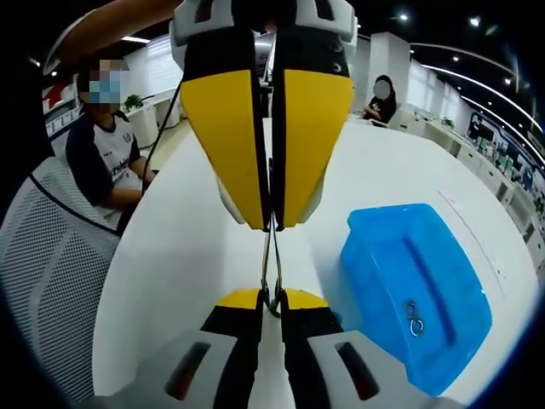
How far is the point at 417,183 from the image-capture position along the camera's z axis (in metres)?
0.284

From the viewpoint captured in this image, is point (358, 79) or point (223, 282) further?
point (358, 79)

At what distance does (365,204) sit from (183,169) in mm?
308

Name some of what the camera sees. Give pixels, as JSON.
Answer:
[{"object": "blue container", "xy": [443, 281]}, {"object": "tweezers", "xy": [271, 256]}]

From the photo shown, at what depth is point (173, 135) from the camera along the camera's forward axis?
278.9 centimetres

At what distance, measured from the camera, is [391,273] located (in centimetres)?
14.5

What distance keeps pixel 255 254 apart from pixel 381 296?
11.8cm

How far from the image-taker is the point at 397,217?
0.151 metres

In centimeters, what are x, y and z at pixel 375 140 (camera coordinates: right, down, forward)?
(30.8, -20.9, 45.8)

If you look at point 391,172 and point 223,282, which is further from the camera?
point 391,172

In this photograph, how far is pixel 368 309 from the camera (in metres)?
0.110

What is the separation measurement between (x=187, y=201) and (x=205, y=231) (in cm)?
6.7

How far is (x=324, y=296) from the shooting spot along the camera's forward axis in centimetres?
13.7

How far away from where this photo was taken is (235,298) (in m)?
0.088

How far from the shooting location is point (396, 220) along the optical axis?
6.02 inches

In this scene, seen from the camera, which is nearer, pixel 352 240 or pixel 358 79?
pixel 352 240

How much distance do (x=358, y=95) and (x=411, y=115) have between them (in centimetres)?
151.8

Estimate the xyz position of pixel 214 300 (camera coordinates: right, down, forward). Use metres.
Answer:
(-0.050, 0.077, 0.132)
